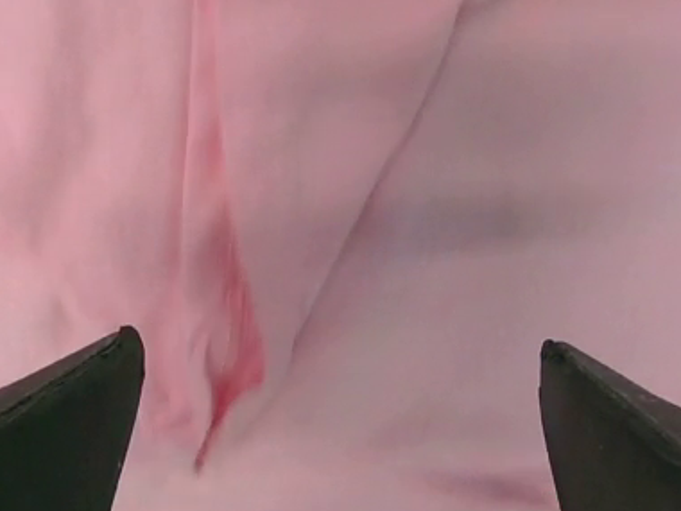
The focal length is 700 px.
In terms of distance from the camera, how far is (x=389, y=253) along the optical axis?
23.2cm

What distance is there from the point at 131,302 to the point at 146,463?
2.28 inches

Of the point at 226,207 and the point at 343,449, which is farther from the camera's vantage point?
the point at 343,449

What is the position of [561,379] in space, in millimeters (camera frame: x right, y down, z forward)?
(42, 24, 132)

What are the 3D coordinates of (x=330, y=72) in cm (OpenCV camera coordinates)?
(-0.3, -5.5, 21.3)

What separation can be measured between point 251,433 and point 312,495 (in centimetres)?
3.5

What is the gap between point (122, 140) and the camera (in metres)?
0.209

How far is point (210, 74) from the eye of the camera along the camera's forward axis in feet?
0.682

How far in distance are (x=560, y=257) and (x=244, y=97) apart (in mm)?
120

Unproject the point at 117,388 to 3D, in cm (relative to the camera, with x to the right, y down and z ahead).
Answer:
(-4.3, 2.5, 13.5)

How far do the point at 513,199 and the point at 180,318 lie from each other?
116mm

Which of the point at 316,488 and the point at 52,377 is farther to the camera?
the point at 316,488

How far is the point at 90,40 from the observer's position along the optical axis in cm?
20.0

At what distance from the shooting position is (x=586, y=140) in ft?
0.763

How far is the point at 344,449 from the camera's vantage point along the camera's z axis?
24.9 centimetres

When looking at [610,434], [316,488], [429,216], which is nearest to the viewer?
[610,434]

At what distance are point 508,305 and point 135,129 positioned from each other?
136mm

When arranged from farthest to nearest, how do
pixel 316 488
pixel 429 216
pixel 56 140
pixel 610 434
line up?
pixel 316 488, pixel 429 216, pixel 56 140, pixel 610 434

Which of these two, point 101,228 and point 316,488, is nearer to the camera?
point 101,228

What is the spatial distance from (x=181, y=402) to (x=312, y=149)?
3.70 inches

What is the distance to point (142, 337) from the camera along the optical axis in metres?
0.226

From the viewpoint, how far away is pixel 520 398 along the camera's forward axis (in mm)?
256

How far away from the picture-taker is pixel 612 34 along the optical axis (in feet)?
0.734
